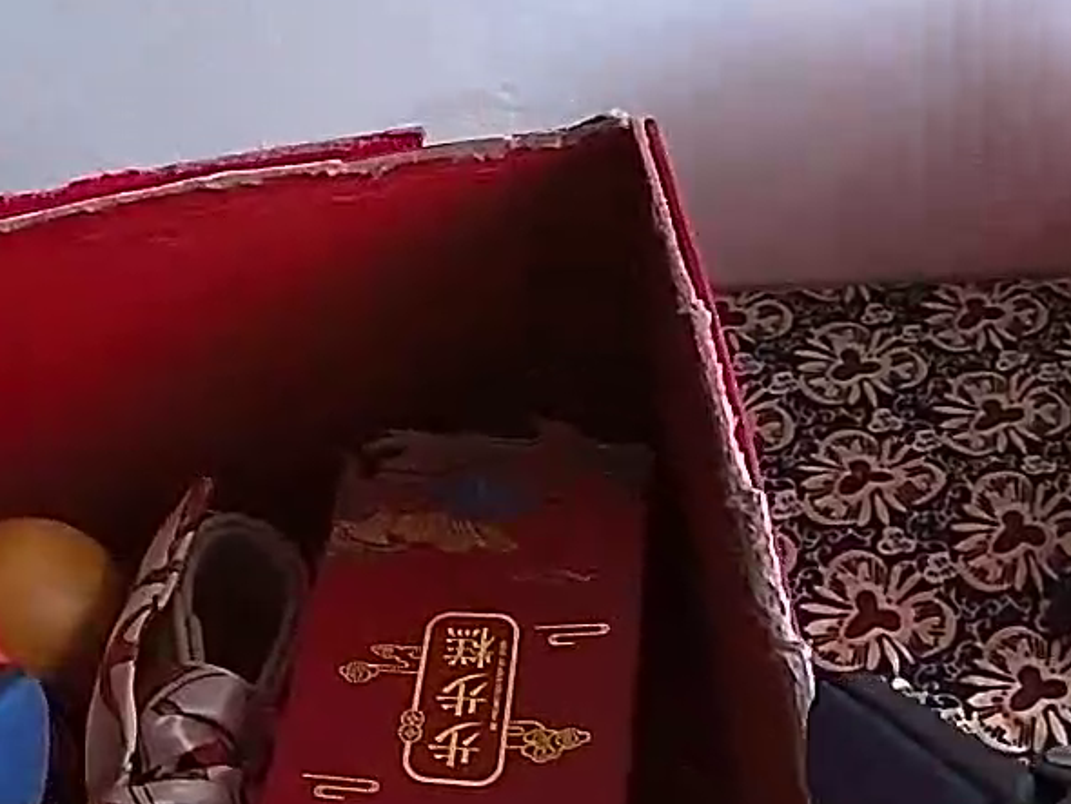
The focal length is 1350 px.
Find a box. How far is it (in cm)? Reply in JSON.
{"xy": [445, 790], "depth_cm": 28.6}
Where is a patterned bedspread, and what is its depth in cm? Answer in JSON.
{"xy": [939, 503], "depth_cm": 37.9}
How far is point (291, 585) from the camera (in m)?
0.352
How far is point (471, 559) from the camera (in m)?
0.334
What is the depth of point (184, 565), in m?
0.326
